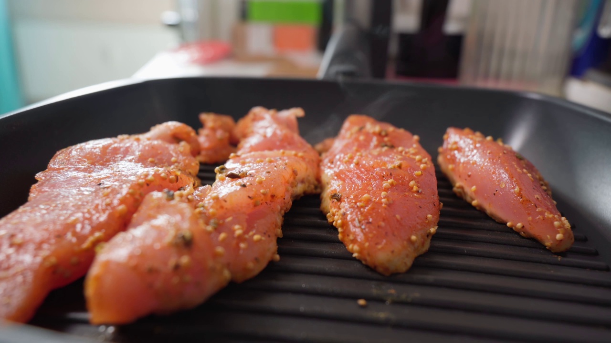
<question>Does the width of the marinated meat fillet at column 206, row 226 exceed 0.02 meters?</question>
<answer>Yes</answer>
<question>How far is the marinated meat fillet at column 206, row 226 from where the picture was taken?</question>
<answer>0.183 meters</answer>
